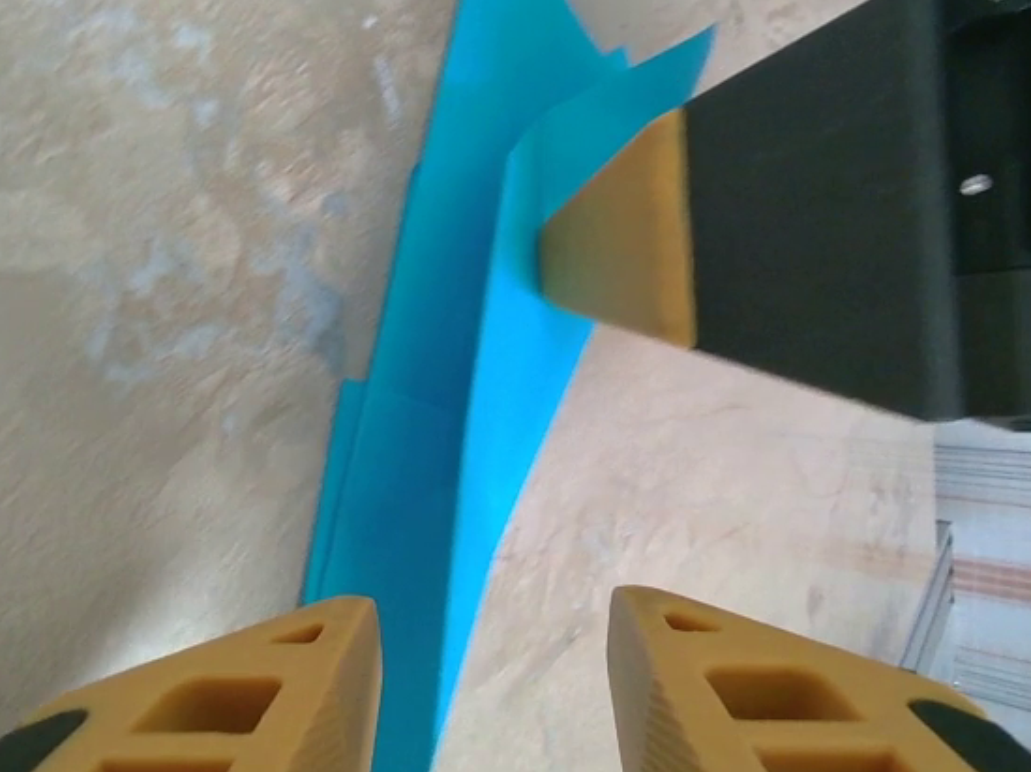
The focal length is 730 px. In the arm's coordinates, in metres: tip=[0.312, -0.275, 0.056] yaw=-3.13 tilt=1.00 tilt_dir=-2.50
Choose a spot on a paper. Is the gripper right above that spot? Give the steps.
Paper: at (452, 341)
Where the gripper would land: (299, 574)
Error right in the image ~ 0.032 m
Error up in the image ~ 0.041 m
Image right, in the arm's axes = (cos(yaw), sin(yaw)) = (cos(-3.13), sin(-3.13)) = (-1.000, -0.012)
Image up, in the arm's axes = (-sin(yaw), cos(yaw)) = (0.012, -1.000)
Move = error right * image right + error up * image up = 0.032 * (-1.000, -0.012) + 0.041 * (0.012, -1.000) = (-0.032, -0.041) m
Goal = tip + move = (0.312, -0.275) + (-0.032, -0.041) = (0.280, -0.316) m
Length of the move = sqrt((-0.032)**2 + (-0.041)**2) = 0.052 m
Lined up (within 0.02 m)? 0.052 >= 0.02, so no
